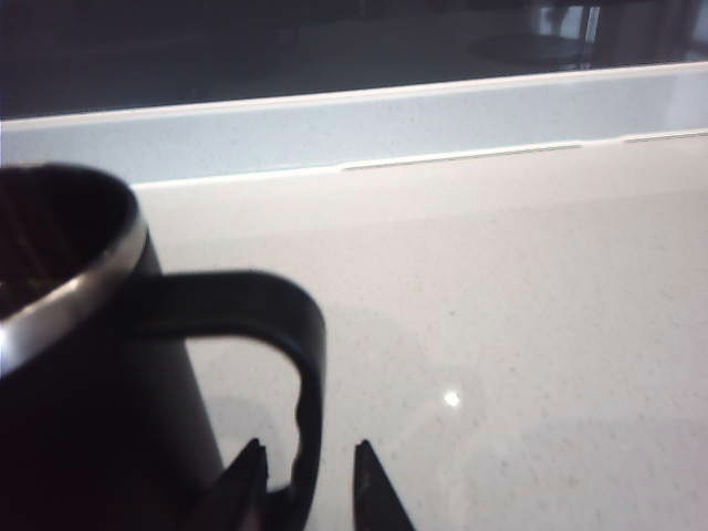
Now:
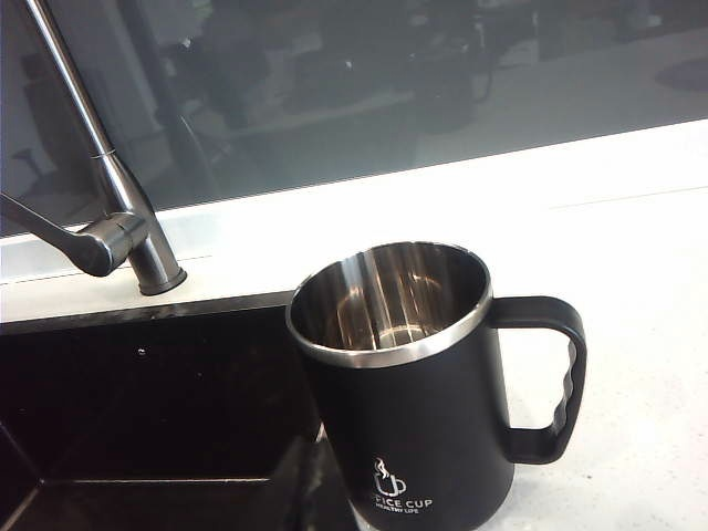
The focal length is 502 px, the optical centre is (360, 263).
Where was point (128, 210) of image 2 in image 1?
out of view
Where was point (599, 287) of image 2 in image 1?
[392, 261]
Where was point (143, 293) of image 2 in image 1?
out of view
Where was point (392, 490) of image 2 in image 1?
out of view
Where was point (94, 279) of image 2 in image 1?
out of view
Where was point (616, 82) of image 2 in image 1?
[423, 23]
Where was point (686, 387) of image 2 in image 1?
[483, 392]
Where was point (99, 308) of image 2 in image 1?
out of view
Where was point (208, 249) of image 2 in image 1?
out of view
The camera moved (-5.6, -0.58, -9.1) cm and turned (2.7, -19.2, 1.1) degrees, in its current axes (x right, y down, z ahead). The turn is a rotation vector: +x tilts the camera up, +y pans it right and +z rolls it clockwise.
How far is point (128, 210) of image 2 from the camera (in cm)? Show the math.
Match in image 1: out of view, so can't triangulate
Depth: about 48.2 cm
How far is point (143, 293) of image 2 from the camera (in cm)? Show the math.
Match in image 1: out of view, so can't triangulate
Depth: about 51.2 cm
